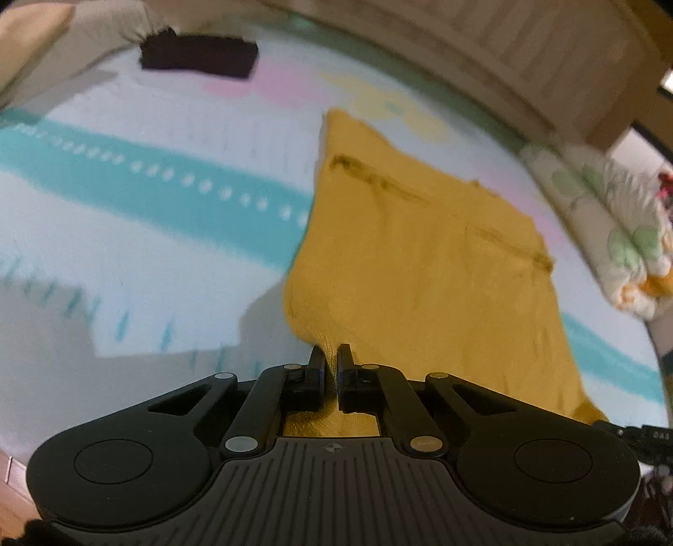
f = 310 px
Query: how much deeper in the frame is point (466,75) than point (230,275)
A. 59 inches B. 29 inches C. 243 inches D. 120 inches
Result: B
Query: Give me the depth of point (516,113).
A. 85 inches B. 40 inches
Result: B
Query: Am I right that the dark folded cloth @ (197,57) is closer to the camera than point (123,80), or not?
A. No B. Yes
Result: A
